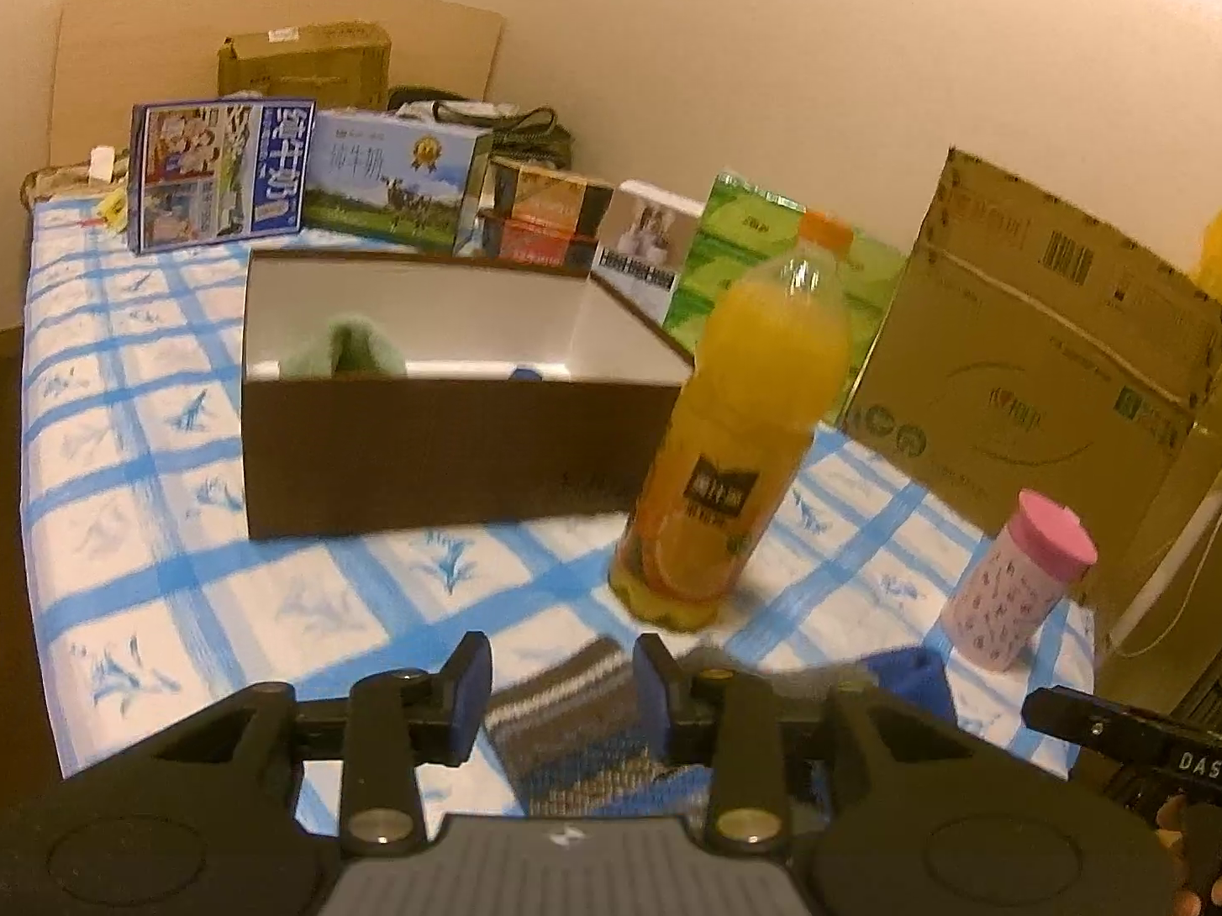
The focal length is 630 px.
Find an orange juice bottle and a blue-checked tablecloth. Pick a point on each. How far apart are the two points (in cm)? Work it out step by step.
Orange juice bottle: pixel (741, 448), depth ≈ 33.6 cm
Blue-checked tablecloth: pixel (161, 549), depth ≈ 33.9 cm
Offset across the image ≈ 35.9 cm
Depth offset = 33.9 - 33.6 = 0.3 cm
Total distance = √(offset across the image² + depth offset²) = √(35.9² + 0.3²) = 35.9 cm
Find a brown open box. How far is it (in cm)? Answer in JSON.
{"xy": [449, 448], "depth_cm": 38.5}
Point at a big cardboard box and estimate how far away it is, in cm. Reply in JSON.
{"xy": [1045, 355], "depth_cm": 53.2}
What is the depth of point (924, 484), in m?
0.689
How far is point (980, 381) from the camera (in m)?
0.603
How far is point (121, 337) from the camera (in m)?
0.518
